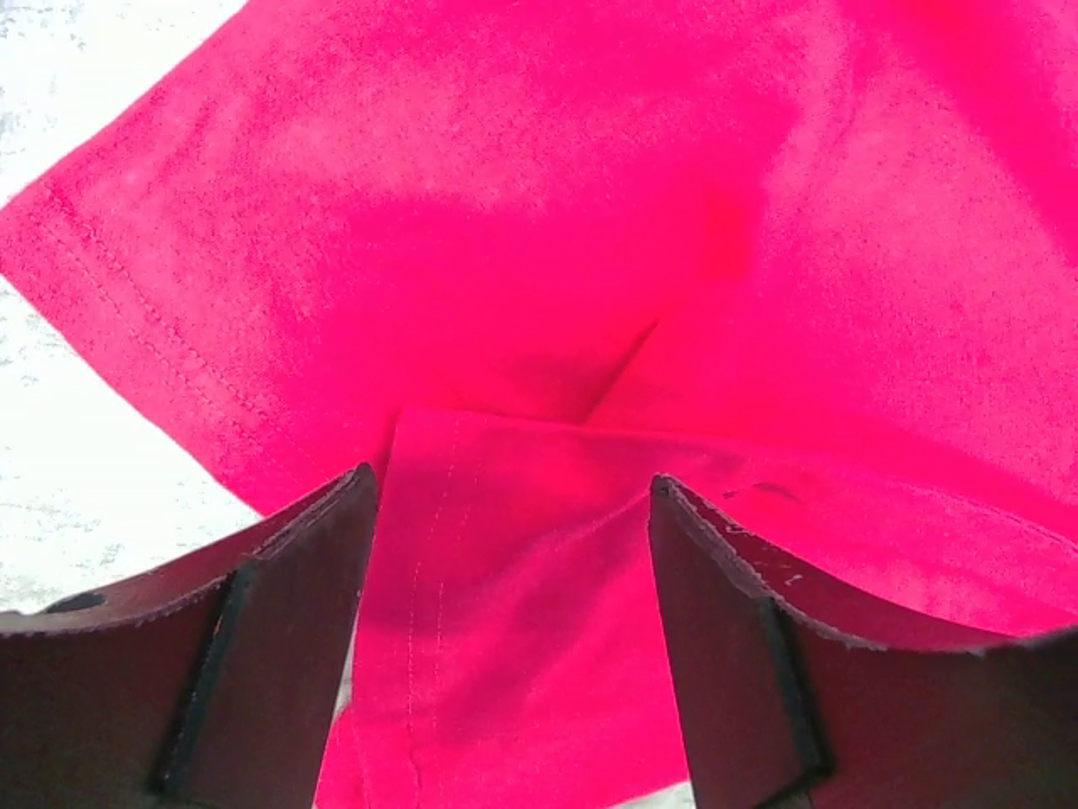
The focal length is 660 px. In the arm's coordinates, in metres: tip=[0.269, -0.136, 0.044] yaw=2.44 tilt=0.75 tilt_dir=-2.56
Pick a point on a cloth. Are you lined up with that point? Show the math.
Cloth: at (529, 257)
Where the gripper would land, going straight down: (486, 454)
Offset right in the picture ≈ 0.012 m
Offset up in the picture ≈ 0.053 m
Picture right, in the arm's axes = (cos(yaw), sin(yaw)) = (cos(2.44), sin(2.44)) = (-0.764, 0.645)
Picture up, in the arm's axes = (-sin(yaw), cos(yaw)) = (-0.645, -0.764)
Move = offset right × picture right + offset up × picture up = 0.012 × (-0.764, 0.645) + 0.053 × (-0.645, -0.764) = (-0.043, -0.033) m
Target = tip + move = (0.269, -0.136) + (-0.043, -0.033) = (0.226, -0.169) m
Length of the move = √((-0.043)² + (-0.033)²) = 0.054 m
Lined up (within 0.02 m)? 0.054 ≥ 0.02, so no
